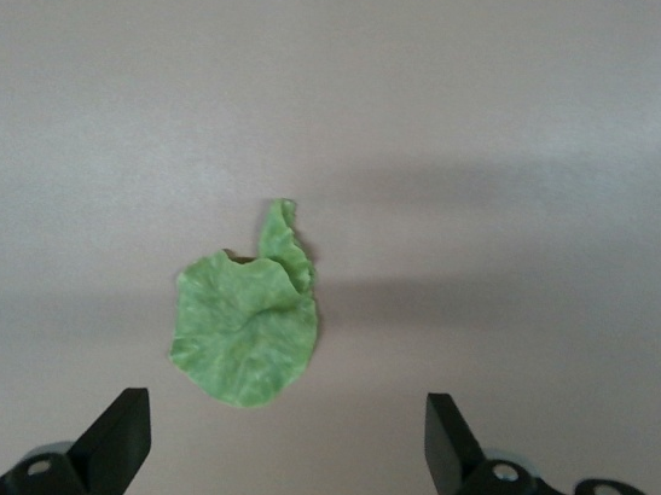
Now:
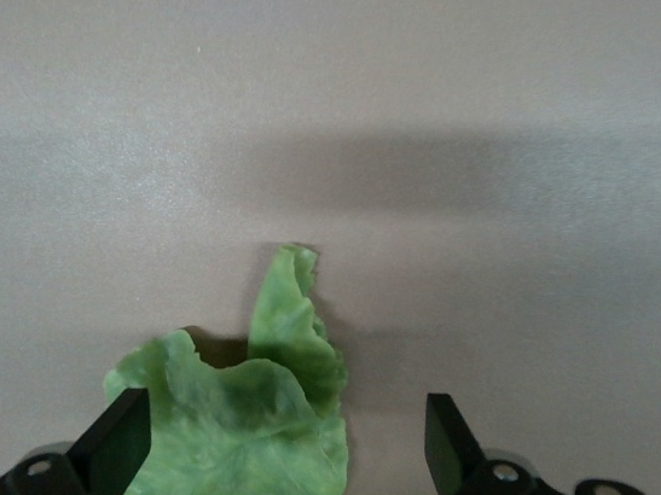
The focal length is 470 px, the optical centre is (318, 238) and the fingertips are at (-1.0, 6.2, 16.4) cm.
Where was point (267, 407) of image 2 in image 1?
[269, 288]
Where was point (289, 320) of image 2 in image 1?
[280, 240]
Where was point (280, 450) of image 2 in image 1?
[278, 319]
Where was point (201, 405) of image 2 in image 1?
[231, 291]
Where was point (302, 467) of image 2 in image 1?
[290, 327]
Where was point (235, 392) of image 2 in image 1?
[251, 280]
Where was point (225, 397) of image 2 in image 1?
[245, 284]
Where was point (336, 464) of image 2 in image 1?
[310, 326]
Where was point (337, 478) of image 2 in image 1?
[311, 333]
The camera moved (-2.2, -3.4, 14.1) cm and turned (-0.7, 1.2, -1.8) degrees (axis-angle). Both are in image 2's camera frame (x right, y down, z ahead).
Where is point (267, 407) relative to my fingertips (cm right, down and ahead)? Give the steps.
Match in image 1: (269, 288)
Lens distortion: small
Without the rotation = (269, 288) rotated by (0.7, -1.2, 1.8) degrees = (258, 281)
Parallax in y = 281 − 407 = -126 px
Pixels from centre = 281 − 238 = 43 px
Depth = (focal length × move down − pixels from centre × move ahead) / parallax = (470 × (-3.4) − 43 × 14.1) / (-126) = (-1598 − 606.3) / (-126) = -2204.3 / (-126) = 17.5 cm
Right of the camera = (x − centre x) × depth / focal length = (267 − 318) × 17.5 / 470 = -1.9 cm
Down from the camera = (y − centre y) × depth / focal length = (407 − 238) × 17.5 / 470 = 6.3 cm
Offset = (right, down, depth) − fingertips = (-1.9, 6.3, 17.5) − (-1.0, 6.2, 16.4) = (-0.9, 0.1, 1.1) cm
Between the fingers? maybe
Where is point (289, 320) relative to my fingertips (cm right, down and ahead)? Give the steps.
Match in image 1: (280, 240)
Lens distortion: small
Without the rotation = (280, 240) rotated by (0.7, -1.2, 1.8) degrees = (270, 233)
Parallax in y = 233 − 320 = -87 px
Pixels from centre = 233 − 238 = -5 px
Depth = (focal length × move down − pixels from centre × move ahead) / parallax = (470 × (-3.4) − (-5) × 14.1) / (-87) = (-1598 − (-70.5)) / (-87) = -1527.5 / (-87) = 17.6 cm
Right of the camera = (x − centre x) × depth / focal length = (289 − 318) × 17.6 / 470 = -1.1 cm
Down from the camera = (y − centre y) × depth / focal length = (320 − 238) × 17.6 / 470 = 3.1 cm
Offset = (right, down, depth) − fingertips = (-1.1, 3.1, 17.6) − (-1.0, 6.2, 16.4) = (-0.1, -3.1, 1.2) cm
Between the fingers? no
